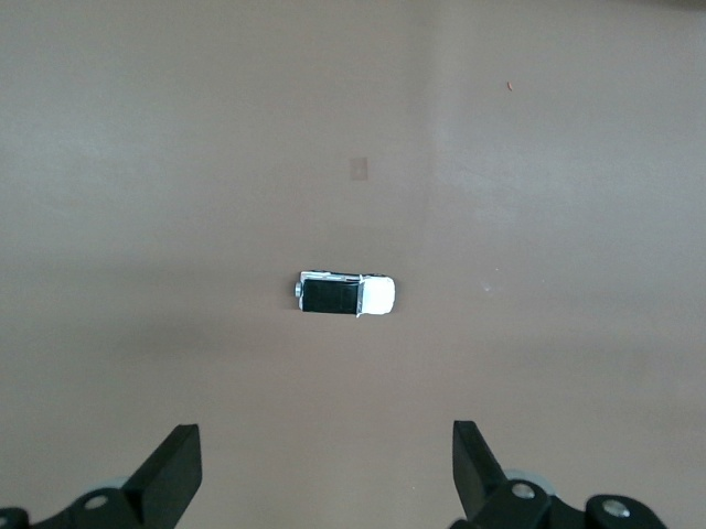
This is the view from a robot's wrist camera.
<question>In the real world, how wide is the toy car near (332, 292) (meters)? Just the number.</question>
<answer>0.05</answer>
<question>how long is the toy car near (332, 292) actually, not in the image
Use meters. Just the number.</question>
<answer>0.13</answer>
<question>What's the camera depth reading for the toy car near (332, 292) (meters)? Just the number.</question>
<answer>0.55</answer>
